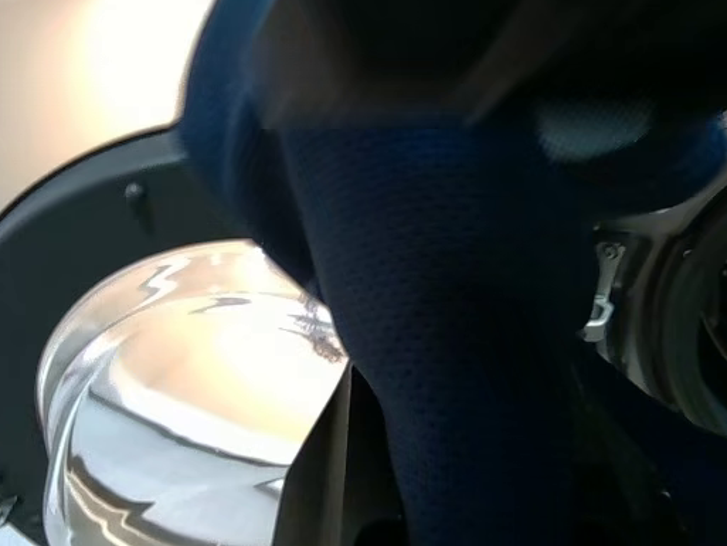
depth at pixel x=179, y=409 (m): 0.321
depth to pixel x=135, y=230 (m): 0.297
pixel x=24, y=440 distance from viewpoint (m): 0.374
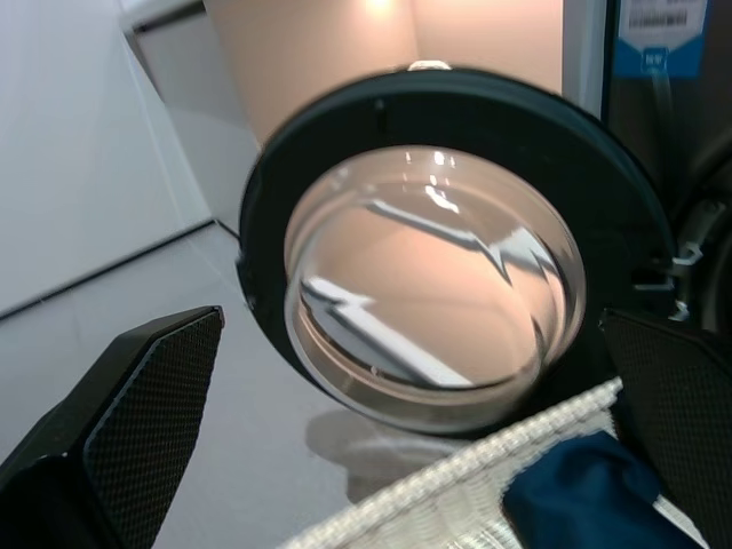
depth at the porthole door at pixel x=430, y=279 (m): 0.394
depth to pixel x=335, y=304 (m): 0.432
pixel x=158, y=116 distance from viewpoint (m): 1.551
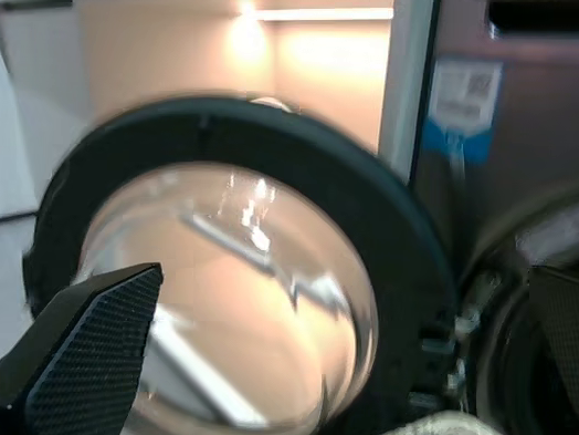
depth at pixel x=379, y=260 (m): 0.359
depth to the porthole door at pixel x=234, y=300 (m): 0.359
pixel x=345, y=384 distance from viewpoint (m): 0.384
